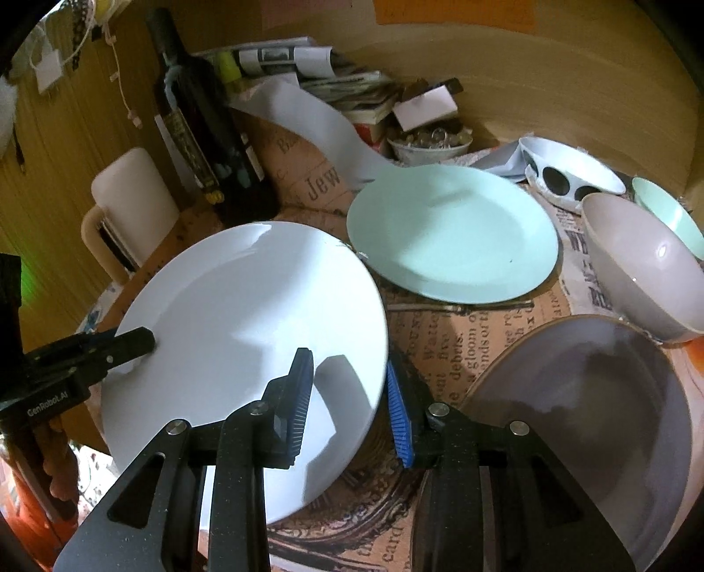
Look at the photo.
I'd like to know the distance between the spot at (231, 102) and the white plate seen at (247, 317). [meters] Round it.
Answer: 0.21 m
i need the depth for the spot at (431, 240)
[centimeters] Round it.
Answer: 21 cm
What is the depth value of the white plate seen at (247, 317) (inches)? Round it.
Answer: 7 in
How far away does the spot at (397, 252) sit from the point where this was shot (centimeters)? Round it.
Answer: 21 cm
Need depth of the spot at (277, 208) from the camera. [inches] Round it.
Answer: 12 in
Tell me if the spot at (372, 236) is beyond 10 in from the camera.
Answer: no
